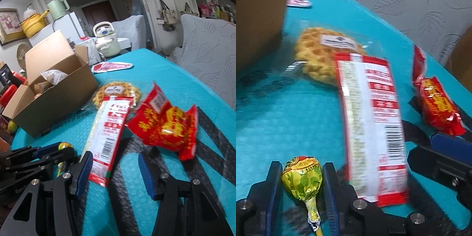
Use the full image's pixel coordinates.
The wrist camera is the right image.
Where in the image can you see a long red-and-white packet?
[370, 121]

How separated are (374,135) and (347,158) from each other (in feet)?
0.094

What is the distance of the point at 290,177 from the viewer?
0.339 ft

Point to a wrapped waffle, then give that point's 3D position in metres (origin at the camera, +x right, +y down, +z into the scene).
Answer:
[326, 52], at (-0.024, -0.063, 0.178)

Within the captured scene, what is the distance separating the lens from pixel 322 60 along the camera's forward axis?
172 mm

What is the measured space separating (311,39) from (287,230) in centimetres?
17.3

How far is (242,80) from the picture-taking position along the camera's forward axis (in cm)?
15.5

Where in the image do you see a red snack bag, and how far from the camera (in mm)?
(436, 102), 195 mm

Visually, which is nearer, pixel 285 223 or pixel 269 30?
pixel 285 223

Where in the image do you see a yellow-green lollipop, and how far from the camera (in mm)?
(303, 179), 102 mm

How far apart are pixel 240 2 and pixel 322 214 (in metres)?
0.160

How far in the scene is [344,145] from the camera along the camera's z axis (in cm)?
15.8

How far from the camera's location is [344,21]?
0.288m

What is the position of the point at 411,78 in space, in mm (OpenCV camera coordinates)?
(83, -53, 261)

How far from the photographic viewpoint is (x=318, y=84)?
18.7cm

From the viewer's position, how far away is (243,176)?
0.111m

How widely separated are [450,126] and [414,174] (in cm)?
7.6

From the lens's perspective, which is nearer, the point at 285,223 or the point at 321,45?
the point at 285,223

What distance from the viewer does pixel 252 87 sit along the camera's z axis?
155mm

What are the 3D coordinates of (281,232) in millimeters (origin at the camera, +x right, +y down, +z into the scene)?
(-41, 74, 102)

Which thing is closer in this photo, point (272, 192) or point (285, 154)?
point (272, 192)
